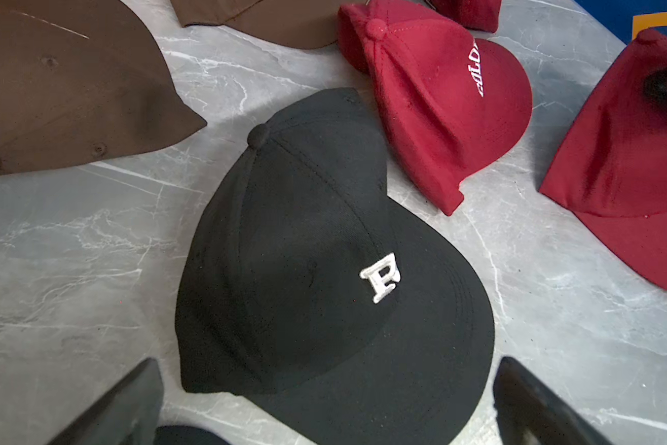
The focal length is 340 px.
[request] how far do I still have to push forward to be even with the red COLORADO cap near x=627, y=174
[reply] approx. 214 mm
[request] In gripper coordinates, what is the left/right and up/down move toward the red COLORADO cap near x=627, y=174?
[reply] 267 mm right, 44 mm down
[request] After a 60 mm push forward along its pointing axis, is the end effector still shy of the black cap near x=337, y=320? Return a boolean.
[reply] true
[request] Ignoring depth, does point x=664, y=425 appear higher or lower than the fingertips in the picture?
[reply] lower
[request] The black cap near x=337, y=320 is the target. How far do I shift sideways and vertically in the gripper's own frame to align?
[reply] 3 mm right, 71 mm down
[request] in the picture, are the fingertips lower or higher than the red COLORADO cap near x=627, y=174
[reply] lower
